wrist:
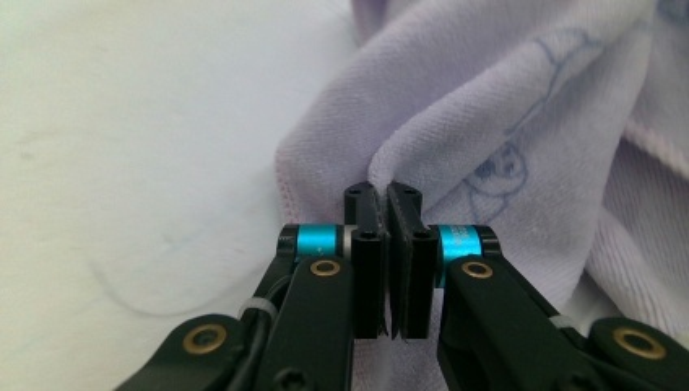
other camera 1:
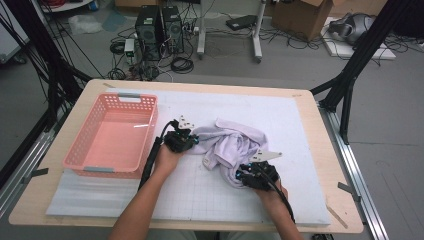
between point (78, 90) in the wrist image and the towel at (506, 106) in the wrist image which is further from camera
point (78, 90) in the wrist image

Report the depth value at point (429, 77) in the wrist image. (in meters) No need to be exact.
0.12 m

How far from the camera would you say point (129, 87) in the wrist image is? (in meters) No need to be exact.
0.16 m

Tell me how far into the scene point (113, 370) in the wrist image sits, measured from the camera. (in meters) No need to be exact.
0.10 m

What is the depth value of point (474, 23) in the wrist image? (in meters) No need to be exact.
0.11 m

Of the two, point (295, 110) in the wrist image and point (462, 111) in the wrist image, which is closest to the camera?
point (462, 111) in the wrist image

